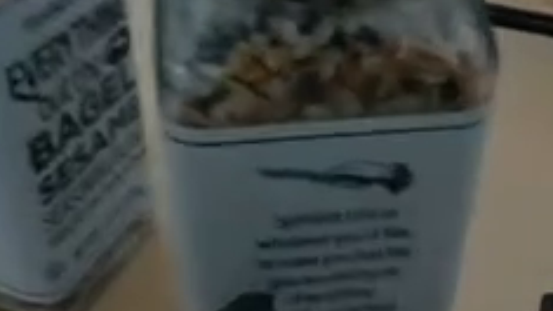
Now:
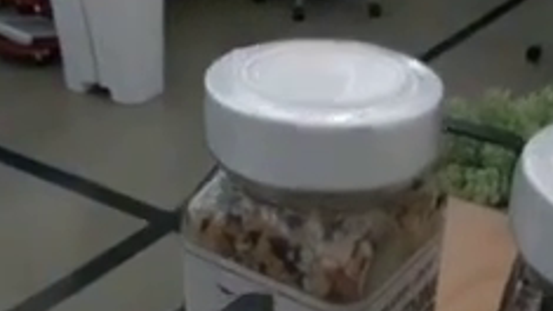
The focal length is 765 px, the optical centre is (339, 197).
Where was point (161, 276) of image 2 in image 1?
hidden
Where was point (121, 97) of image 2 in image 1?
out of view
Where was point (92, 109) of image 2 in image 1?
out of view
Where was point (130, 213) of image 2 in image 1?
out of view
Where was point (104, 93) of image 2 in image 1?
out of view
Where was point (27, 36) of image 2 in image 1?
out of view
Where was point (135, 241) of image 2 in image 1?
out of view
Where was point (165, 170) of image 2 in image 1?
out of view
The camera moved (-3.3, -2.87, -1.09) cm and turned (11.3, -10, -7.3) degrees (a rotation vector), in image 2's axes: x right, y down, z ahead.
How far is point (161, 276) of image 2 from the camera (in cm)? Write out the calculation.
In image 1: hidden, so can't triangulate
Depth: about 186.1 cm
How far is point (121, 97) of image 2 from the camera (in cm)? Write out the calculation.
In image 1: out of view, so can't triangulate
Depth: about 278.2 cm
